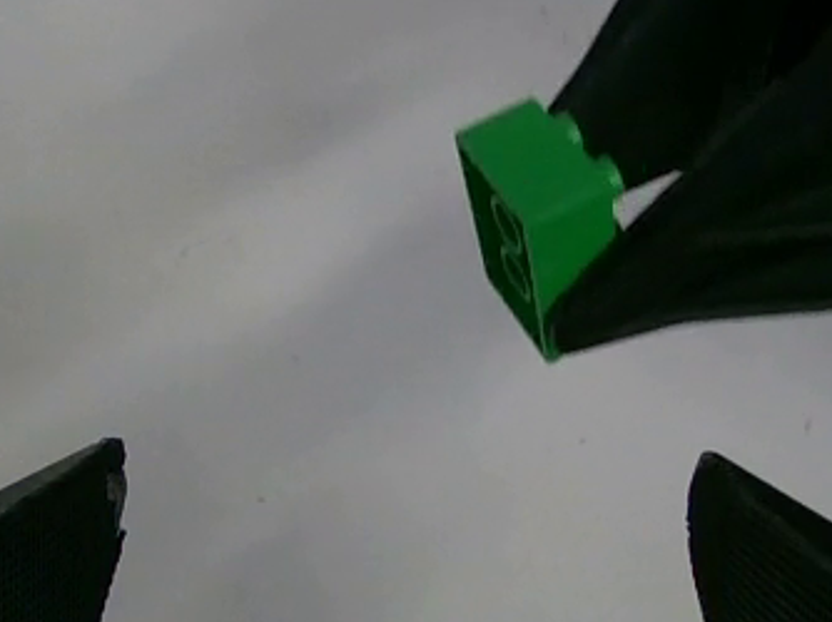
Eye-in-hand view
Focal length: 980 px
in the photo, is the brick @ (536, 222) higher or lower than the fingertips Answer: higher
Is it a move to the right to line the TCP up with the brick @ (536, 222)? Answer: yep
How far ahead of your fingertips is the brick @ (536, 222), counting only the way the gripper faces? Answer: approximately 2.2 inches
